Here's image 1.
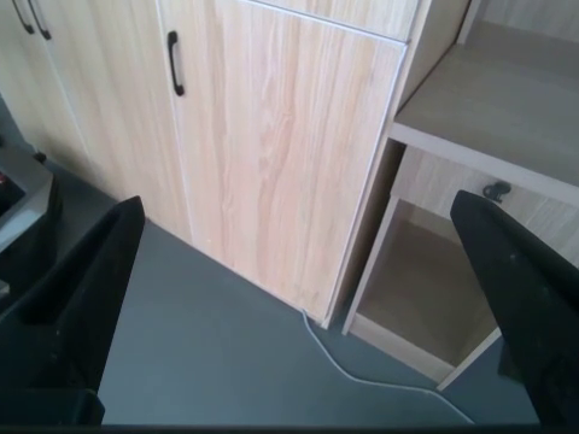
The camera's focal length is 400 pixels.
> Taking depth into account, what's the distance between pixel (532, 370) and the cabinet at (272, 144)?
approximately 66.2 cm
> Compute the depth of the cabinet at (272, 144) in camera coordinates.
approximately 72.9 cm
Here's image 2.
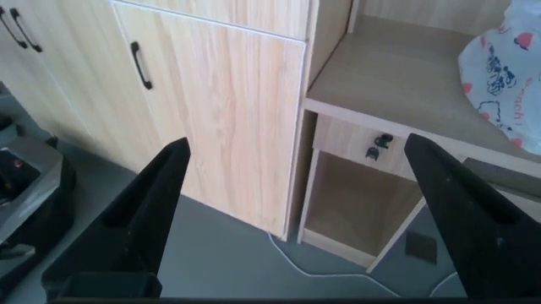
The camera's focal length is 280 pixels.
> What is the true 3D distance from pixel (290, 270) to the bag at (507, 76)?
approximately 81.5 cm
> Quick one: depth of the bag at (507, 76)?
approximately 45.8 cm
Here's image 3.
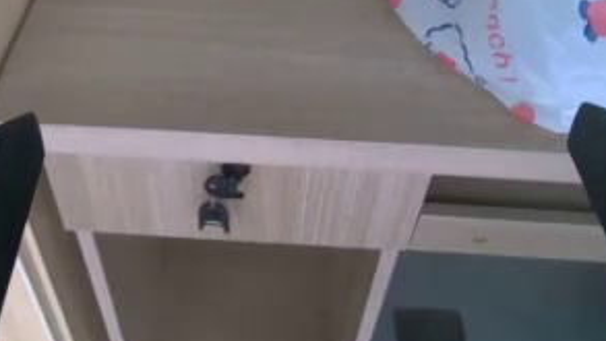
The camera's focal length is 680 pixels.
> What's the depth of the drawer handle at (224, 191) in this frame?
approximately 48.7 cm
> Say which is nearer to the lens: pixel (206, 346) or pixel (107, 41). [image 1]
pixel (107, 41)
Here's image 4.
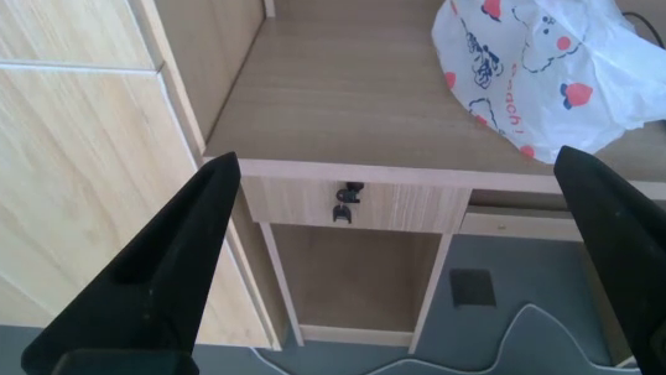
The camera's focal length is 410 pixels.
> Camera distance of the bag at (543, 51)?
approximately 35.5 cm
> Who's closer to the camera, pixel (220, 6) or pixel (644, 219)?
pixel (644, 219)
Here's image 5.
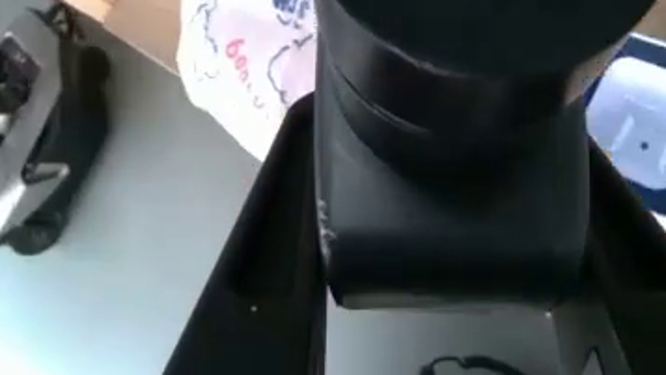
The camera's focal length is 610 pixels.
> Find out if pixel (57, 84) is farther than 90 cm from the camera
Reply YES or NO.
YES
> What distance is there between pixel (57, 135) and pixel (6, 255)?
approximately 51.3 cm
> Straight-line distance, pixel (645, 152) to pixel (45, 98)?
approximately 155.9 cm
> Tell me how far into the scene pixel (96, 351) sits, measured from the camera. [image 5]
approximately 163.8 cm
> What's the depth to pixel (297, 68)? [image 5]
approximately 52.9 cm
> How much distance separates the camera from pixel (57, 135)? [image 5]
approximately 162.8 cm
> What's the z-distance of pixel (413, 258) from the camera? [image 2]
approximately 100.4 cm
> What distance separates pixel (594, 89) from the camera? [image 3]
approximately 41.8 cm
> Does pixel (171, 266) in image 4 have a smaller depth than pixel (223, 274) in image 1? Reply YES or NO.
YES
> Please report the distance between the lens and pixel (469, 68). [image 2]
approximately 53.7 cm
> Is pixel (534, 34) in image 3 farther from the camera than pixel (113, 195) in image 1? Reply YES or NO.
NO
